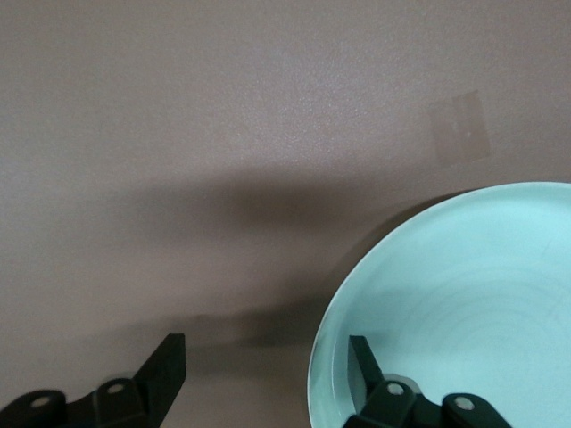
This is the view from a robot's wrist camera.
From where this photo was taken, how far away is the green plate at pixel [464, 312]?
16.4 centimeters

Give an estimate of the distance between the green plate at pixel [464, 312] and the spot at pixel [433, 116].
9.3 centimeters

What's the distance from my viewpoint to the spot at pixel [169, 94]?
15.5 centimeters

What distance is the spot at pixel [155, 177] from the camera at?
16.2 centimeters

What distance is there between the spot at pixel [319, 114] and the spot at pixel [169, 94]?
6.9 centimeters

How far away from the viewer does the spot at pixel [336, 407] sit?
16.7 centimeters

